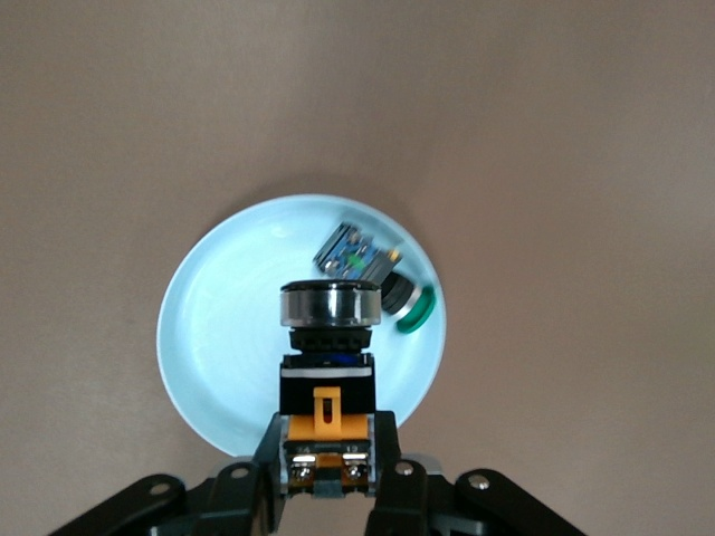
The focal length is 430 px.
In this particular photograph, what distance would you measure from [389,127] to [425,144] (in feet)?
0.09

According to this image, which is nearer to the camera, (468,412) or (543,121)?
(543,121)

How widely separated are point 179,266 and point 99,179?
0.217 ft

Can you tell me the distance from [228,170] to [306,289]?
160 mm

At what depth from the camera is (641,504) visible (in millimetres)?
401

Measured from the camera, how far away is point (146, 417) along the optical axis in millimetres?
282

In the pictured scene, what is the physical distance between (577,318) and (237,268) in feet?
0.86

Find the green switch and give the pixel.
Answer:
[374, 274]

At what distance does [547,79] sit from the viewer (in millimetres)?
300

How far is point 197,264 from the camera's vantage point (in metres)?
0.26

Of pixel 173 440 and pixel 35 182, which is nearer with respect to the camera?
pixel 35 182

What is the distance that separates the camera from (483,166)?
302mm

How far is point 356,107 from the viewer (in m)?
0.28

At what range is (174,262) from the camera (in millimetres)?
268

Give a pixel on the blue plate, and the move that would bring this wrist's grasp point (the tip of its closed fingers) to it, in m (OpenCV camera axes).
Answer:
(223, 335), offset (-0.079, -0.021, 0.117)

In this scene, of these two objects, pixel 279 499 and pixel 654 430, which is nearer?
pixel 279 499

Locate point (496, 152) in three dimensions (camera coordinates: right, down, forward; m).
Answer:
(0.095, -0.084, 0.302)

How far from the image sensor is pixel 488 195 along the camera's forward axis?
1.006 ft

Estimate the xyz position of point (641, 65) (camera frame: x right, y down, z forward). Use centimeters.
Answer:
(20.5, -15.2, 31.4)
